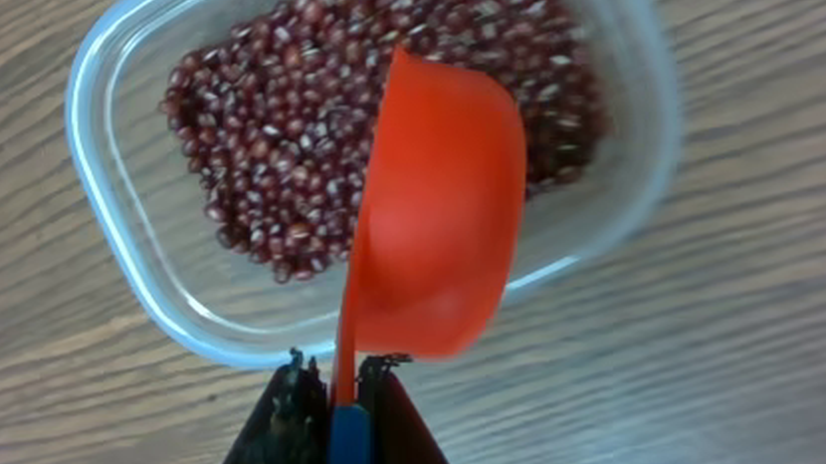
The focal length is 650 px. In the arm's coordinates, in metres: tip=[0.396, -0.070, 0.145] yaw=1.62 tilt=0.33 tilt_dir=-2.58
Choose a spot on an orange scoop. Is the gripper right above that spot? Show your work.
Orange scoop: pixel (440, 216)
Going straight down, the gripper lands at: (423, 199)
Gap right in the image ≈ 0.011 m
Gap up in the image ≈ 0.025 m, after correcting for the viewing angle (in raw pixels, the point is below the landing spot)
Image right, in the arm's axes = (cos(yaw), sin(yaw)) = (cos(1.62), sin(1.62)) = (-0.049, 0.999)
Image up, in the arm's axes = (-sin(yaw), cos(yaw)) = (-0.999, -0.049)
Move = gap right × image right + gap up × image up = 0.011 × (-0.049, 0.999) + 0.025 × (-0.999, -0.049) = (-0.026, 0.010) m
New position = tip + move = (0.396, -0.070) + (-0.026, 0.010) = (0.370, -0.060) m
Length of the move = √((-0.026)² + 0.010²) = 0.028 m
Lined up (within 0.02 m)? 0.028 ≥ 0.02, so no
